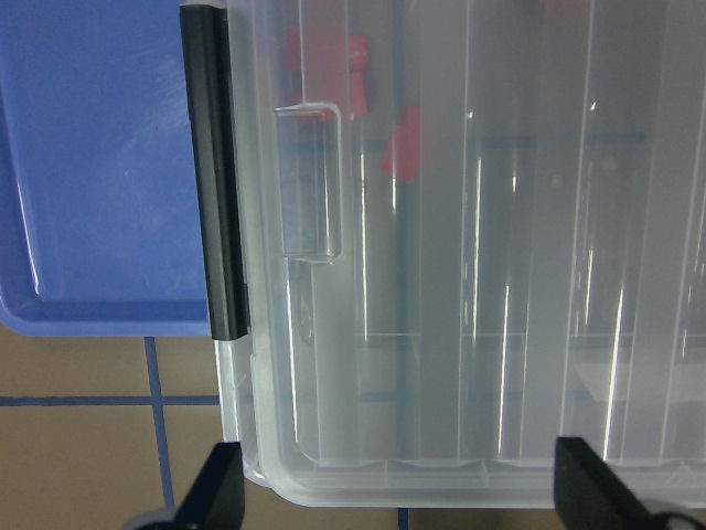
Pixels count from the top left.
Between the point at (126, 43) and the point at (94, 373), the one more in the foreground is the point at (126, 43).
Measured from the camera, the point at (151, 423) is fifty-one centimetres away.
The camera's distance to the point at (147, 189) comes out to forty-five centimetres.
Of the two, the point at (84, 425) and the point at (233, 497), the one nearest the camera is the point at (233, 497).
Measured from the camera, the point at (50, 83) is forty-three centimetres away.
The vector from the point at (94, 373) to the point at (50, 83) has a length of twenty-seven centimetres.
